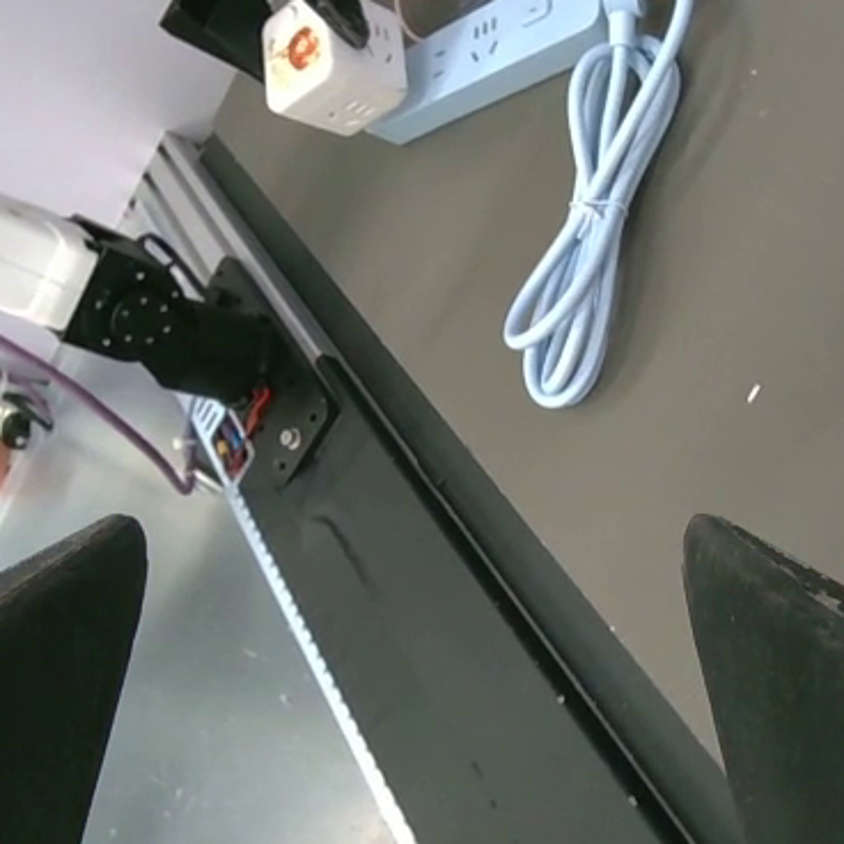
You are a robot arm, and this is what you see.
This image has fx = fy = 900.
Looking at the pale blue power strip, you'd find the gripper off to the left in this shot.
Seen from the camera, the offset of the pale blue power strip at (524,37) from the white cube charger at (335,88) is 9.8 centimeters right, 2.0 centimeters up and 1.6 centimeters back.
